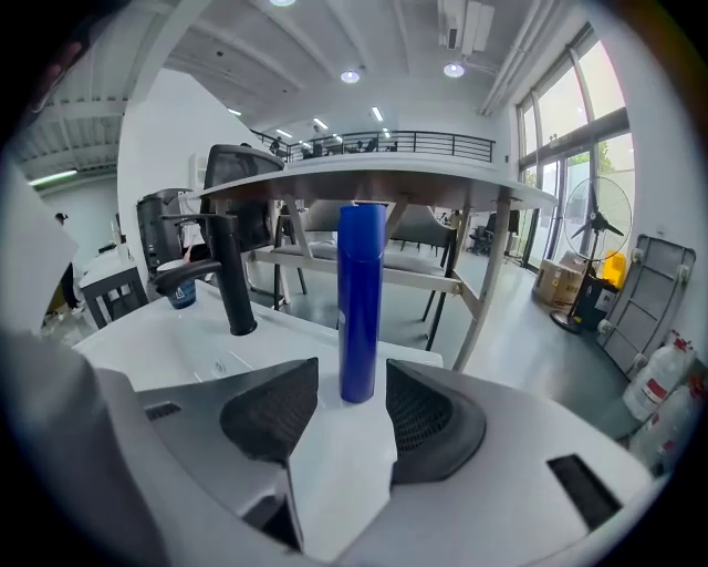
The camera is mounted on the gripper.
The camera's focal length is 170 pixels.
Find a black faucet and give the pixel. (230, 277)
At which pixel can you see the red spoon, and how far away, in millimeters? I don't see the red spoon anywhere in the frame.
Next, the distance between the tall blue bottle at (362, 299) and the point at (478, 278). 2599 millimeters
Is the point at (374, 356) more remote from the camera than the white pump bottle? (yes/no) I don't see a white pump bottle.
